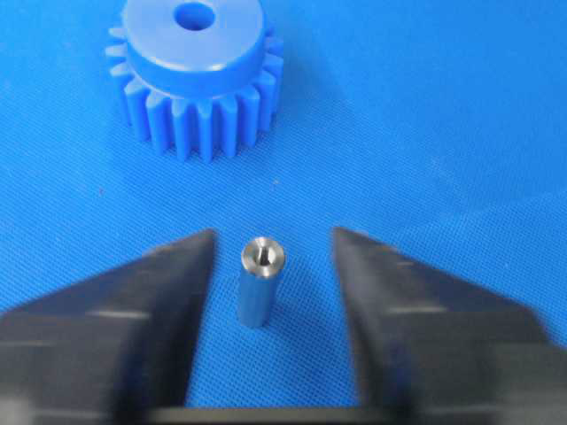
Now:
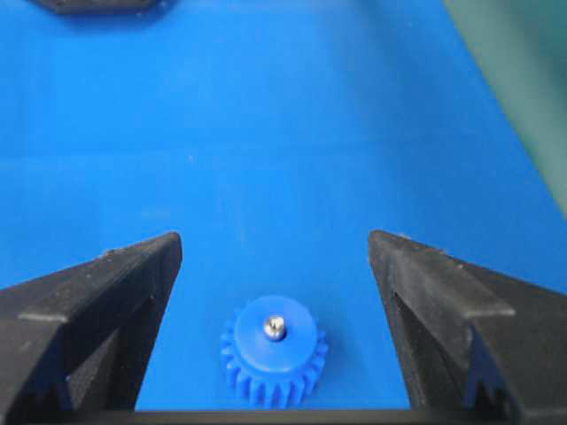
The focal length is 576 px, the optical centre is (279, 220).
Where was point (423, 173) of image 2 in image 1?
out of view
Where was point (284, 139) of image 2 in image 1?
out of view
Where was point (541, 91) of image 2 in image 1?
out of view
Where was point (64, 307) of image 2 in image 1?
on the gripper
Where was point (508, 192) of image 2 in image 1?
out of view
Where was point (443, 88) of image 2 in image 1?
out of view
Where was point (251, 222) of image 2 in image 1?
out of view
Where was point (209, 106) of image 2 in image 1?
out of view
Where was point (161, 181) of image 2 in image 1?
out of view
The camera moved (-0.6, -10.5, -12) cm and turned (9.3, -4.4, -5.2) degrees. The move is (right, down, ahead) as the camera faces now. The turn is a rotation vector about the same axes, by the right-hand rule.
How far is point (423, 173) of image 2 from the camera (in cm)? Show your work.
Match in image 1: out of view, so can't triangulate
Depth ≈ 46.7 cm
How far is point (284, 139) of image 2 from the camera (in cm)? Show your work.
Match in image 1: out of view, so can't triangulate
Depth ≈ 47.9 cm
